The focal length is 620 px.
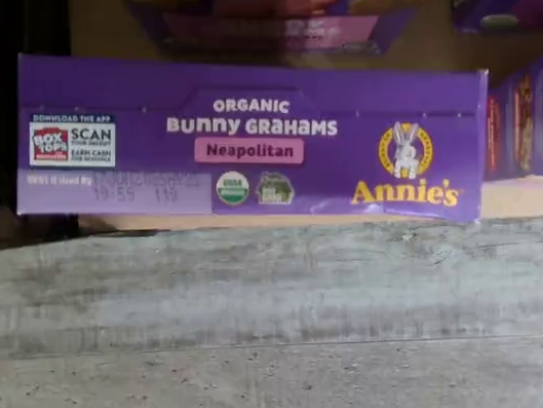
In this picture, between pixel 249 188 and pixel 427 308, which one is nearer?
pixel 249 188

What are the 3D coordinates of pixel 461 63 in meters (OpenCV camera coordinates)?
(0.116, -0.086, 0.377)

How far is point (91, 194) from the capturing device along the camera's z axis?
0.181 m

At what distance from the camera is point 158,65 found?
0.591ft

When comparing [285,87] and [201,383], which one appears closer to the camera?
[285,87]

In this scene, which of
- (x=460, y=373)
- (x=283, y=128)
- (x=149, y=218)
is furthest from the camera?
(x=460, y=373)

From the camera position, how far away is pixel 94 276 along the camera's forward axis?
1.512ft

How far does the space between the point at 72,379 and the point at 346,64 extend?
29.9 cm

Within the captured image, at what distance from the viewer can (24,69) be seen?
181mm

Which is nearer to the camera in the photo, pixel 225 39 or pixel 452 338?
pixel 225 39

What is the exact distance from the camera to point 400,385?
1.467ft

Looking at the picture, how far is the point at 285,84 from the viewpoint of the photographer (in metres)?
0.178

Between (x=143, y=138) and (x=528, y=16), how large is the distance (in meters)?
0.261

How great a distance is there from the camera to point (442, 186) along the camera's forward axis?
17.8 centimetres

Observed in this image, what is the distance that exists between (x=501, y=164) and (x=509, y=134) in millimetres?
18

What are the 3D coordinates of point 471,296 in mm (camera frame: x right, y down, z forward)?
(144, 67, 447)

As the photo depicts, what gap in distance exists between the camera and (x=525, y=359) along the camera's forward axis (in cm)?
44.4

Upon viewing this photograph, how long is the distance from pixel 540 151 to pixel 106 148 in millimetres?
166

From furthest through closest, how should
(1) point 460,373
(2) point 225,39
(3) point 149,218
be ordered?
(1) point 460,373 > (3) point 149,218 > (2) point 225,39

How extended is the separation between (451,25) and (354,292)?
19.4 cm

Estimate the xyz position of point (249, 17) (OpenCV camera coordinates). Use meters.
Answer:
(-0.010, -0.089, 0.298)

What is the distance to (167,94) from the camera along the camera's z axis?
0.179 meters

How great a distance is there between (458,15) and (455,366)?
0.793 feet
